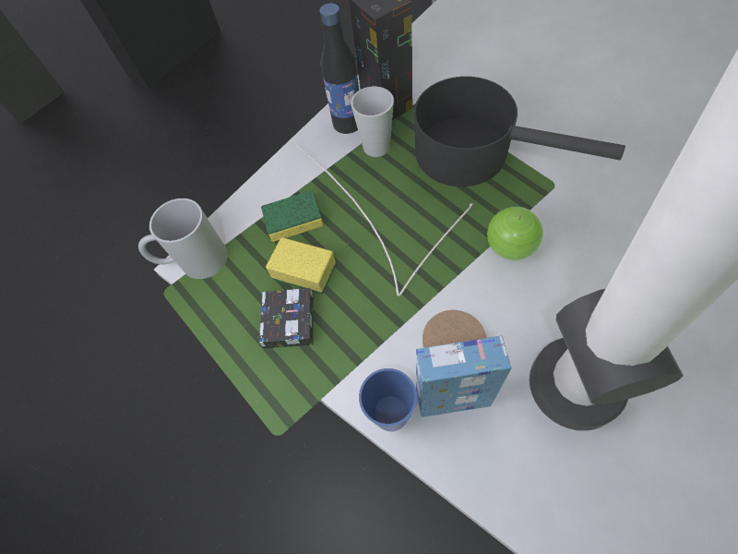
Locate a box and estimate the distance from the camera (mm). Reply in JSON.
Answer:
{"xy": [460, 375], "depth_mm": 521}

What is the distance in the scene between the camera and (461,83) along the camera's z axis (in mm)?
857

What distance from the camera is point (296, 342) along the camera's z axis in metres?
0.72

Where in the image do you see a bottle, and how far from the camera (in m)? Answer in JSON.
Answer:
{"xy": [338, 71], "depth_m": 0.813}

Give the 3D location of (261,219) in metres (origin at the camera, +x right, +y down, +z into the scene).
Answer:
(-0.189, -0.102, 0.855)

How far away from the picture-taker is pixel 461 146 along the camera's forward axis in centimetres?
89.0

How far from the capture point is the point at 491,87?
84.2 centimetres

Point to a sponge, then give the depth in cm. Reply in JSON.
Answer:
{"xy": [291, 216], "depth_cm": 81.5}

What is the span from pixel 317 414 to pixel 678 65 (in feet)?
4.35

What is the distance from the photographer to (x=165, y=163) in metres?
2.19

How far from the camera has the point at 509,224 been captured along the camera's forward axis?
71.8 cm

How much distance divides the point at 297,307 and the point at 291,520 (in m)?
0.99

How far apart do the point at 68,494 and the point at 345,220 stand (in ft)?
4.57

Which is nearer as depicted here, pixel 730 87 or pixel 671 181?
pixel 730 87

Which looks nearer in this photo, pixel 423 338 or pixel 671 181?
pixel 671 181

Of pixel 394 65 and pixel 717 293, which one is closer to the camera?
pixel 717 293

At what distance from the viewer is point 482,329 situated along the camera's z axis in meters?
0.72

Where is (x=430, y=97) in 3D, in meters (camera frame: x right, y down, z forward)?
(0.108, -0.317, 0.858)

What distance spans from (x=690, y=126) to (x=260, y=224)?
788mm

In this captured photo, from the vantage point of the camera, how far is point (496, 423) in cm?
65.7

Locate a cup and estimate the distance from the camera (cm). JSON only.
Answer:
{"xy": [376, 125], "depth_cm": 82.1}
